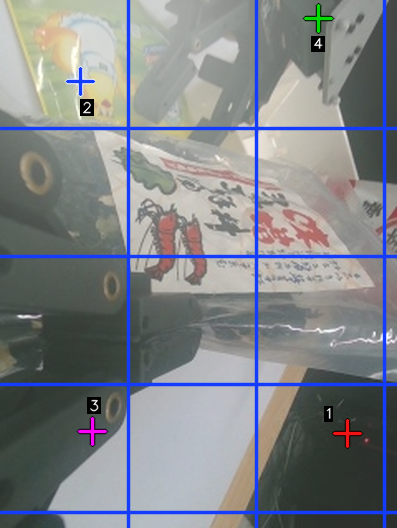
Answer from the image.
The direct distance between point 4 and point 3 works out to 243 mm.
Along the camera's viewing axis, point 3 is 62 mm out.
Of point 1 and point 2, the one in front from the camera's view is point 2.
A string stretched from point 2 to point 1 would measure 2001 mm.
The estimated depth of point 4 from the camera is 214 mm.
